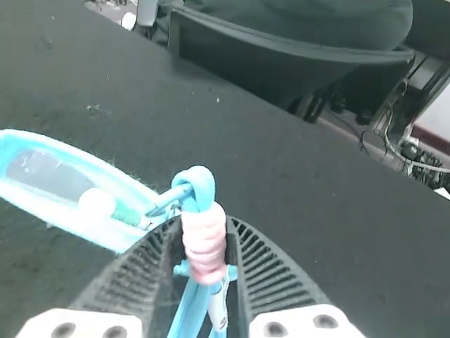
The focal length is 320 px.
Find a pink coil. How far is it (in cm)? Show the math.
Pixel: (204, 228)
Opposite edges: (183, 244), (225, 243)
Span in the image = √((225 - 183)² + (244 - 243)²) = 42 px
Actual span ≈ 1.6 cm
Distance from the camera = focal length · actual span / span in the image = 320 · 1.6 / 42 = 12.2 cm
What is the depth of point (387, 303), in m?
0.34
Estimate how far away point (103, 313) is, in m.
0.08
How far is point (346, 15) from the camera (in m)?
0.51
